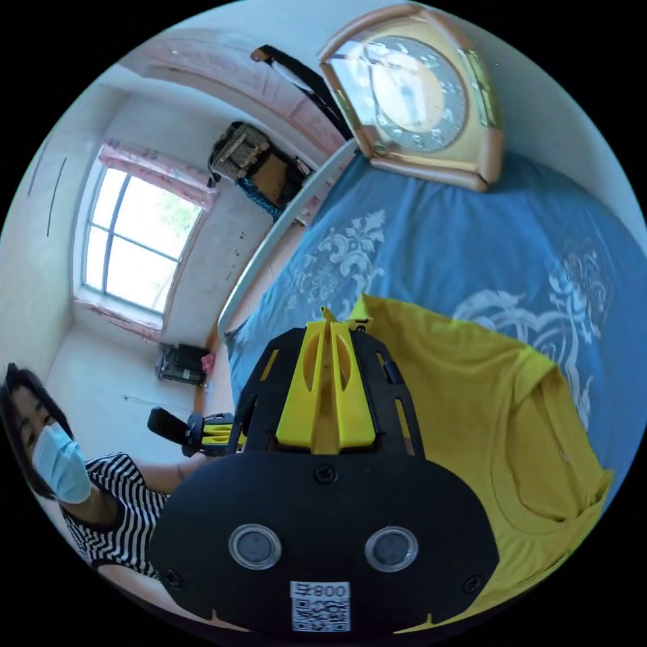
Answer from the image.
What is the distance between the camera and the shirt at (x=472, y=404)? Give it in metres.
It's about 0.21 m away.
What distance is the white rail at (x=283, y=222) from the camera at? Give it in metres.
It's roughly 0.63 m from the lens.
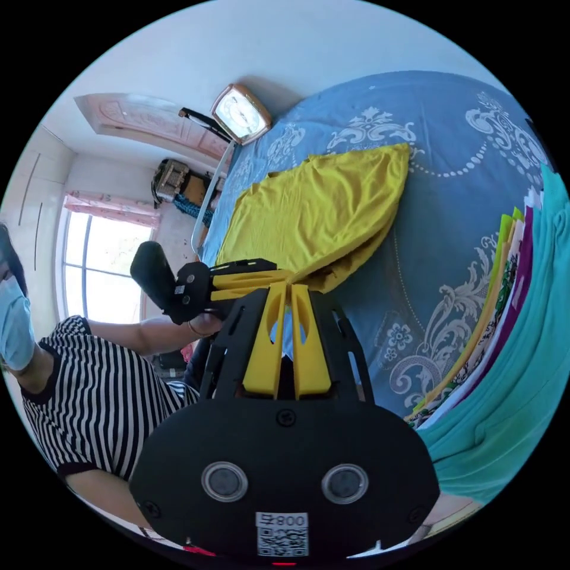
What is the distance between the camera and the shirt at (x=314, y=207)? Give it in metres.
It's about 0.47 m away.
What distance is the spot at (x=276, y=166) from the camera at? Give it in metres.
It's roughly 0.68 m from the lens.
